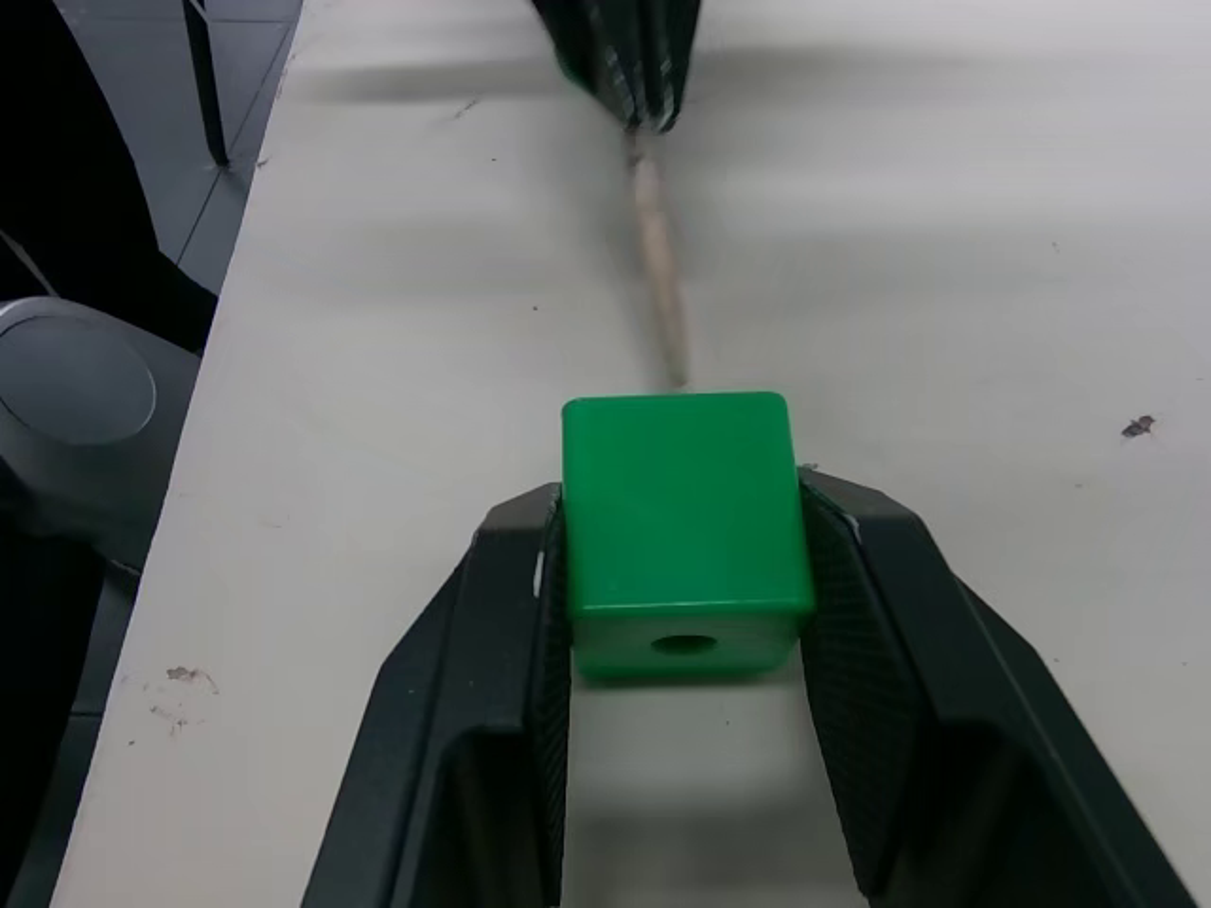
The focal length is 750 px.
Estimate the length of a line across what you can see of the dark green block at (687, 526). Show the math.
Physical span ≈ 3.9 cm
Endpoints: (682, 393), (694, 680)
Span in pixels = sqrt((694 - 682)^2 + (680 - 393)^2) = 287 px
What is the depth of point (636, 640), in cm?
8.7
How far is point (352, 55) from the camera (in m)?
0.191
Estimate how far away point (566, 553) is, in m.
0.085
